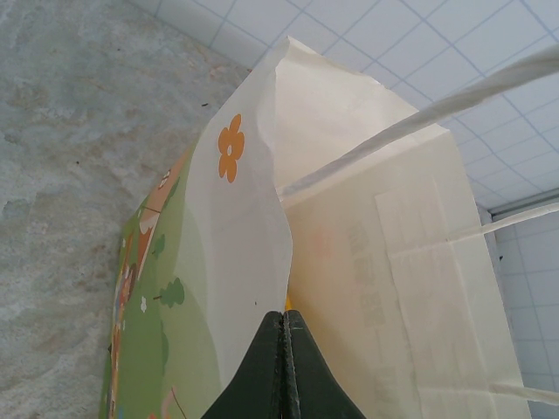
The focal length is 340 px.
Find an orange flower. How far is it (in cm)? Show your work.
Position in the image: (231, 140)
Edge pixels: (231, 122), (231, 182)
Size in pixels = 182 - 122 = 60 px
Real size ≈ 2.4 cm
Distance from the camera = focal length * real size / size in pixels = 340 * 2.4 / 60 = 13.6 cm
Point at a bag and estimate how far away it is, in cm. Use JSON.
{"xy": [395, 291], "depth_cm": 19.8}
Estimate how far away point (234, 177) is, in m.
0.125
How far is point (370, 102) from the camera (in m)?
0.163
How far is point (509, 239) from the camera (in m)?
0.835
